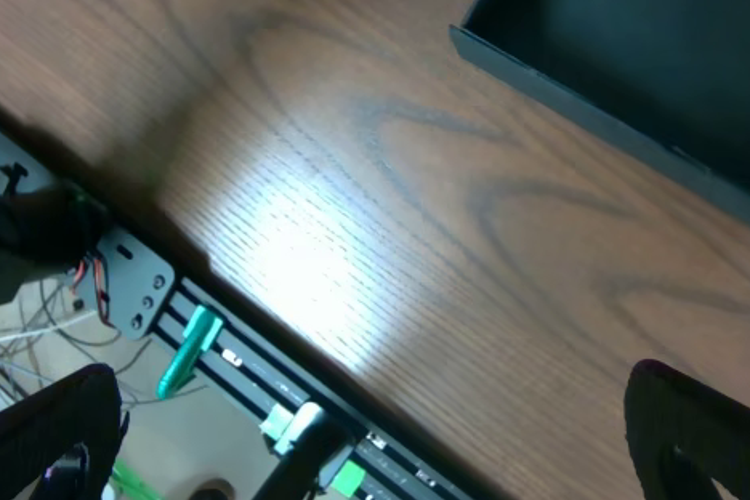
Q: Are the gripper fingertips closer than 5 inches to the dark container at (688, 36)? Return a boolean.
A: false
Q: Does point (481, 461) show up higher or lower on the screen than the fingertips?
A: lower
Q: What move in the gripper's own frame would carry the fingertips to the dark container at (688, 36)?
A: right: 7.4 inches, up: 1.6 inches and forward: 9.7 inches
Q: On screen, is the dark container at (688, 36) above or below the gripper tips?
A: above
